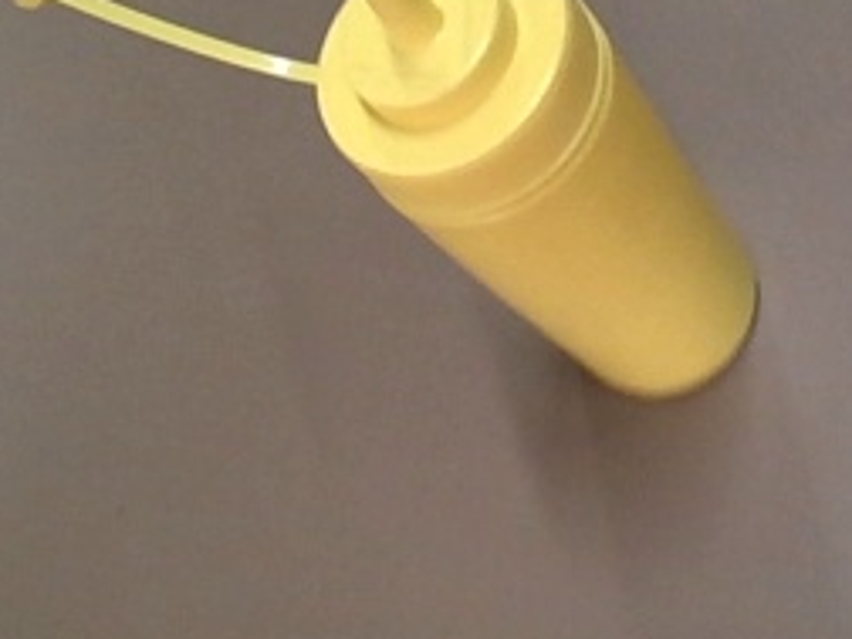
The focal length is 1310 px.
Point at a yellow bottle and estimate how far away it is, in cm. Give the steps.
Location: (481, 99)
Edge pixels: (441, 242), (621, 63)
Apparent size = √((621 − 441)² + (242 − 63)²) = 254 px
Actual size ≈ 5.7 cm
Depth = focal length × actual size / apparent size = 1310 × 5.7 / 254 = 29.4 cm
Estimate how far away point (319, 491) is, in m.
0.446
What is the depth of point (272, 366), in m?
0.469
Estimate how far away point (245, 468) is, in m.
0.459
